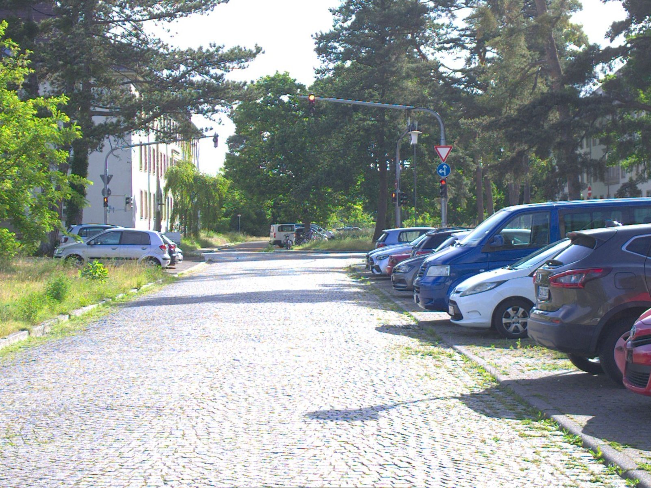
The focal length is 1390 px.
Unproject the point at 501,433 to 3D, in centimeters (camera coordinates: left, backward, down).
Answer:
(-135, -1073, 145)

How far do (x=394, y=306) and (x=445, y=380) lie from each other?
13.7 metres

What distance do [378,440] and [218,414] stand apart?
6.34 ft

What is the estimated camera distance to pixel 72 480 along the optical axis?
8559mm

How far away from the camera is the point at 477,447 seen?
987 centimetres

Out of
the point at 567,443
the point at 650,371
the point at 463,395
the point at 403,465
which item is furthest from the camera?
the point at 463,395

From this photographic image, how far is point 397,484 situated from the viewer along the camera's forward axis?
325 inches

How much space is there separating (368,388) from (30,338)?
8.31m

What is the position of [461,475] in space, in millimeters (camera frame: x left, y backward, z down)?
(-844, -8661, 1426)

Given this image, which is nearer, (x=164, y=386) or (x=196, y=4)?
(x=164, y=386)

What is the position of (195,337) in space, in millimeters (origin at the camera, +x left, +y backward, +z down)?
(1788, -19209, 1285)

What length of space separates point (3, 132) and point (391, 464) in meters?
37.5

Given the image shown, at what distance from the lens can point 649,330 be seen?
11.3 metres

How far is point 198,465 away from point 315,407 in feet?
9.29

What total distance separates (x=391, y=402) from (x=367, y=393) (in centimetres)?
69

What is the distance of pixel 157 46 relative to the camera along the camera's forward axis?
68771 millimetres

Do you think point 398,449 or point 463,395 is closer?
point 398,449

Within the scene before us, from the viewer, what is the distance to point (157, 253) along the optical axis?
148ft

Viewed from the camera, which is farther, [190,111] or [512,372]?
[190,111]

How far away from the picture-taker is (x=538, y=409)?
40.9 feet

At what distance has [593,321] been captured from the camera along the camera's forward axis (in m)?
13.3

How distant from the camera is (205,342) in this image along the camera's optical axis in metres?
18.7

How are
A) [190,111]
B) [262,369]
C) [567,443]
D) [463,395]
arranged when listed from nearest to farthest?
1. [567,443]
2. [463,395]
3. [262,369]
4. [190,111]
